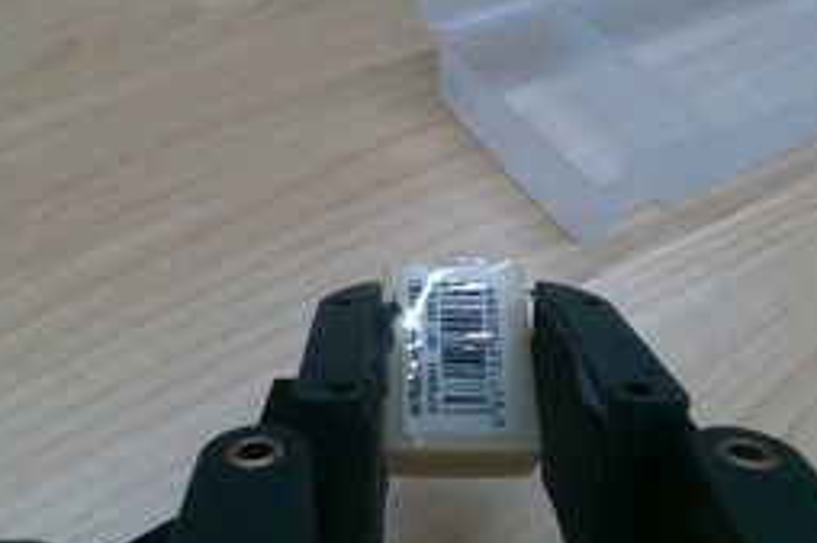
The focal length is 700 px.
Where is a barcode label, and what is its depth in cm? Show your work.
Pixel: (458, 348)
Endpoints: (408, 352), (511, 349)
Span in pixels = √((511 − 408)² + (352 − 349)²) = 103 px
Actual span ≈ 1.5 cm
Depth = focal length × actual span ÷ span in pixels = 700 × 1.5 ÷ 103 = 10.2 cm
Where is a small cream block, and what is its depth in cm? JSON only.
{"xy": [461, 428], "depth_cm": 9.4}
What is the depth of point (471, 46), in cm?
20.1
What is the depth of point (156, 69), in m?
0.221
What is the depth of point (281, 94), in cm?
21.3
